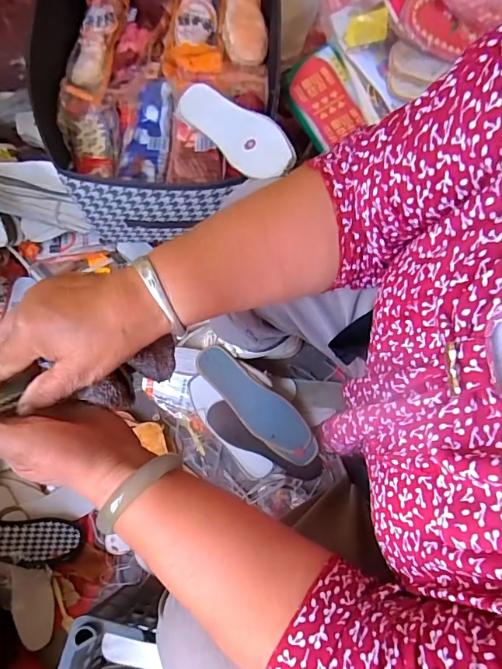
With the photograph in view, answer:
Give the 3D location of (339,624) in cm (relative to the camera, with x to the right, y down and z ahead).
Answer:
(5.4, 17.7, 24.0)

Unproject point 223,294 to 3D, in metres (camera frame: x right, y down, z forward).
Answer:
(-0.020, -0.025, 0.326)

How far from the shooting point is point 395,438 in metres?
0.289

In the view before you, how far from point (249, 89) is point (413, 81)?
10.19 inches

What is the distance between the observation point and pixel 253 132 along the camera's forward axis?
63.6 centimetres

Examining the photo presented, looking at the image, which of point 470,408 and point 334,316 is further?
point 334,316

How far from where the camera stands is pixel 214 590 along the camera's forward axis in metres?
0.252

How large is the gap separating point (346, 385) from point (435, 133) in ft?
0.586

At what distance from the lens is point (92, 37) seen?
0.779 metres

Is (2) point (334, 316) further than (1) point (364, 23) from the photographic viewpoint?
No

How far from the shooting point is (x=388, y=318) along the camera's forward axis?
32.4 centimetres

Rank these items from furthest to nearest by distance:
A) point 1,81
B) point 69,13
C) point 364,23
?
point 1,81 → point 69,13 → point 364,23

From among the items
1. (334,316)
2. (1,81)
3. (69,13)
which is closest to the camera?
(334,316)

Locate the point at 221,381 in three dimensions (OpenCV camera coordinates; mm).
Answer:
(-53, 92, 790)

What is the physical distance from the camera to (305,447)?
0.793 metres

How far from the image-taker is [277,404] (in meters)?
0.794

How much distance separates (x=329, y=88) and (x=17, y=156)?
58.1 centimetres

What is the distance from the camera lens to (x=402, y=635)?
0.217m

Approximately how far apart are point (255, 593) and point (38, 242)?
0.755m

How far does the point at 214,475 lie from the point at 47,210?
0.550 meters

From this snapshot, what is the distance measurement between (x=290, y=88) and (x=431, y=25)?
0.639 ft

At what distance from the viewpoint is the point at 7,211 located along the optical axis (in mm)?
787
